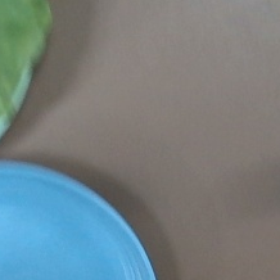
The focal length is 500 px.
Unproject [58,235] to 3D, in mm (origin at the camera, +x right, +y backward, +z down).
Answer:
(-55, -332, 65)

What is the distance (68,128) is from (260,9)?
0.144 meters

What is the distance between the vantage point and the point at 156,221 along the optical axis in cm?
33.7

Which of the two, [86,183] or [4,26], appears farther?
[86,183]

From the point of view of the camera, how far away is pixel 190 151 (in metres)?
0.331

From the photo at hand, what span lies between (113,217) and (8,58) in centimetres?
11.5

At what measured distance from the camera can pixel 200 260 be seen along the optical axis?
339mm

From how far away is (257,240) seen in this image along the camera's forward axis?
1.100 feet

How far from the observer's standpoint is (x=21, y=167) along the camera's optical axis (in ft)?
1.028

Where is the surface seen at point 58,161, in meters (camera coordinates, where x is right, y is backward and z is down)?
(-0.054, -0.336, 0.015)

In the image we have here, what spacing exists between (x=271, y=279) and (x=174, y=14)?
190 millimetres

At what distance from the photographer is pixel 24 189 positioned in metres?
0.322

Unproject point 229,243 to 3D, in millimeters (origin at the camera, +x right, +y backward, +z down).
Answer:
(62, -336, 72)

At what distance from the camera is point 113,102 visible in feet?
1.082

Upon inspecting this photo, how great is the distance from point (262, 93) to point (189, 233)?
0.105 metres

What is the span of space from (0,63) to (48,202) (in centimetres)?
9.0

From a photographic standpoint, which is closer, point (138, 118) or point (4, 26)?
point (4, 26)

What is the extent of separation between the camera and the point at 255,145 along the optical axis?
328 millimetres

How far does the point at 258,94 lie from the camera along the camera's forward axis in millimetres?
325

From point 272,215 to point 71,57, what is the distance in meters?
0.170
